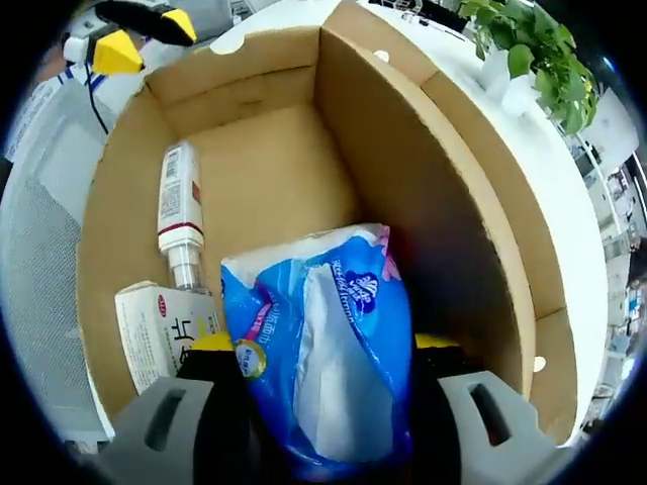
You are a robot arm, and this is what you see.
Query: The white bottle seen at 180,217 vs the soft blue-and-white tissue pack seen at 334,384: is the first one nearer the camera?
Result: No.
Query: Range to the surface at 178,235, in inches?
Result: 4.2
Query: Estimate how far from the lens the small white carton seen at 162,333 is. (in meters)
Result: 0.061
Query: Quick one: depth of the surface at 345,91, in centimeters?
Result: 11.8
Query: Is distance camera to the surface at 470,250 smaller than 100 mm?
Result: Yes.
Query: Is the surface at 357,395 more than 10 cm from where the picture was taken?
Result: No.
